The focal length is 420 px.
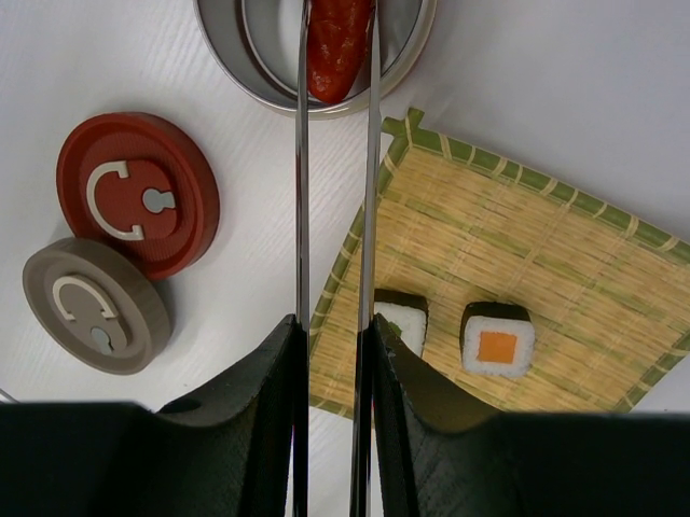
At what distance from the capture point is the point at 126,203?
11.36 inches

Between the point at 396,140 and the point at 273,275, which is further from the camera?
the point at 273,275

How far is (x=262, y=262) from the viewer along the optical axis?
30.0cm

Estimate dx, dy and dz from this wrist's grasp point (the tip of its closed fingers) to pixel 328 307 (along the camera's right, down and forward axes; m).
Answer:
(-0.008, 0.011, 0.140)

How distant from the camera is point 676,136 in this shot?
21.9cm

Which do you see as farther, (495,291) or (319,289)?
(319,289)

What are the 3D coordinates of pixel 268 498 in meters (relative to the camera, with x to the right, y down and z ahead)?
(-0.014, 0.042, 0.075)

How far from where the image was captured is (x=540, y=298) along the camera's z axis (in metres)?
0.26

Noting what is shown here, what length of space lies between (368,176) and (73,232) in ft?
0.72

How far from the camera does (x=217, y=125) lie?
0.27 meters

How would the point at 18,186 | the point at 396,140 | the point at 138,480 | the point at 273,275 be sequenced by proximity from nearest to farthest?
the point at 138,480, the point at 396,140, the point at 273,275, the point at 18,186

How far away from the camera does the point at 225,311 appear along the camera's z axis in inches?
12.65

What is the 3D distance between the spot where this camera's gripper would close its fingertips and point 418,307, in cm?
12.1

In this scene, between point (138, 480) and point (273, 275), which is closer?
point (138, 480)

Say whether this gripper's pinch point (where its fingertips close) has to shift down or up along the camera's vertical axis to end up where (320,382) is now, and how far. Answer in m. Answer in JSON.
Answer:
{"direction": "down", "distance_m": 0.067}

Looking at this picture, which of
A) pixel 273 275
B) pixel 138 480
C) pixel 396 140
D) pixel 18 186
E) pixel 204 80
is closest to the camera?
pixel 138 480

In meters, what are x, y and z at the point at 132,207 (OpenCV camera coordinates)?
(-0.146, -0.038, 0.288)

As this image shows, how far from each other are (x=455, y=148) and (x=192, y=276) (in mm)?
209

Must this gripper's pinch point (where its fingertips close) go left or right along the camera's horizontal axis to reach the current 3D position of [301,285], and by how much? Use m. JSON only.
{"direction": "left", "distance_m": 0.026}

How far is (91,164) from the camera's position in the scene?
290 mm

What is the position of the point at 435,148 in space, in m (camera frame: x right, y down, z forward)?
(0.049, -0.062, 0.230)

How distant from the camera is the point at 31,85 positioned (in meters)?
0.29

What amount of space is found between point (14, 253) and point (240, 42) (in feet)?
0.90

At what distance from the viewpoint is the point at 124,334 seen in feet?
1.04

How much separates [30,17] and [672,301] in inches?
17.06

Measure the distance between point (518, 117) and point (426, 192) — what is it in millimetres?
64

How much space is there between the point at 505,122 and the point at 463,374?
0.17 m
